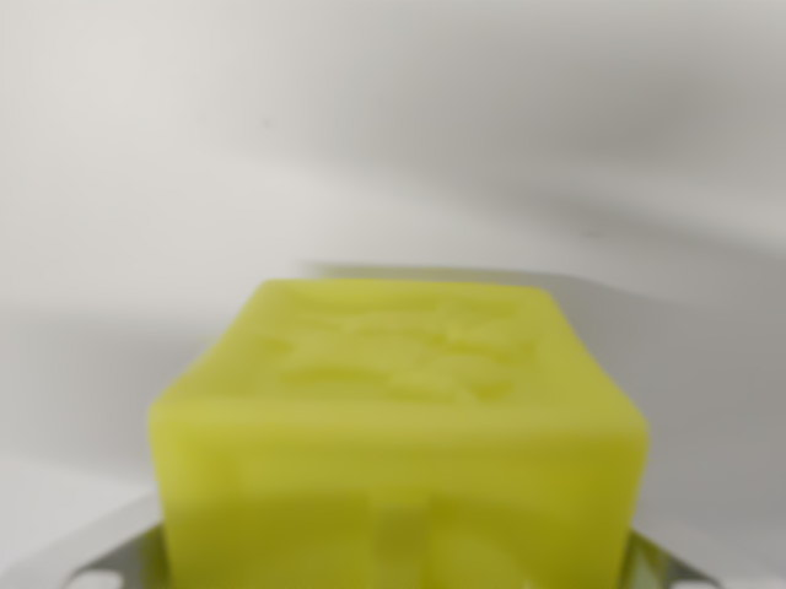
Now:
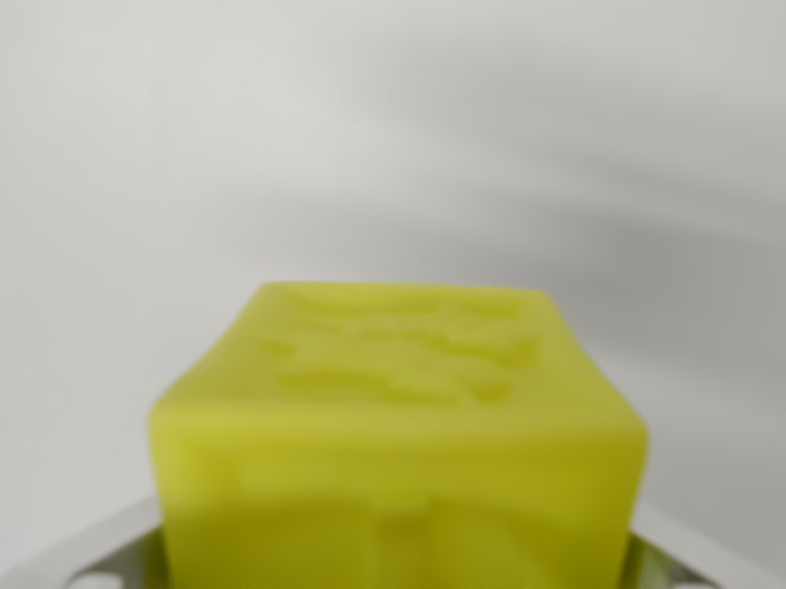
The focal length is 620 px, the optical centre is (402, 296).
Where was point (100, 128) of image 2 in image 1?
out of view
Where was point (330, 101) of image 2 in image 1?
[210, 77]
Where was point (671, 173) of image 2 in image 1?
out of view
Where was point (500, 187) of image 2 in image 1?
[651, 294]
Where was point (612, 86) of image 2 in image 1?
out of view
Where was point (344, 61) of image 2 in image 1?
out of view
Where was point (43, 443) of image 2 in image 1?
out of view
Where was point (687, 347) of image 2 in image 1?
out of view
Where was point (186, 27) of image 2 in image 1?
out of view
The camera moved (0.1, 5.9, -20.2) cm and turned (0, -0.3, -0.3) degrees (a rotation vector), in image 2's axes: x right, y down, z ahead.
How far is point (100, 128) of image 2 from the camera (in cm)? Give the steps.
Same point in image 1: out of view, so can't triangulate
Depth by eye ≈ 32.6 cm
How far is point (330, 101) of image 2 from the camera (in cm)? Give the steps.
Same point in image 1: (210, 77)
Lens distortion: small
Without the rotation = (210, 77) rotated by (0, 0.3, 0.3) degrees = (215, 76)
Disparity in x = 215 - 330 = -115 px
Pixels from centre = 215 - 402 = -187 px
Depth = (focal length × move right - pixels from centre × move ahead) / disparity = (620 × 0.1 - (-187) × (-20.2)) / (-115) = (62 - 3777.4) / (-115) = -3715.4 / (-115) = 32.3 cm
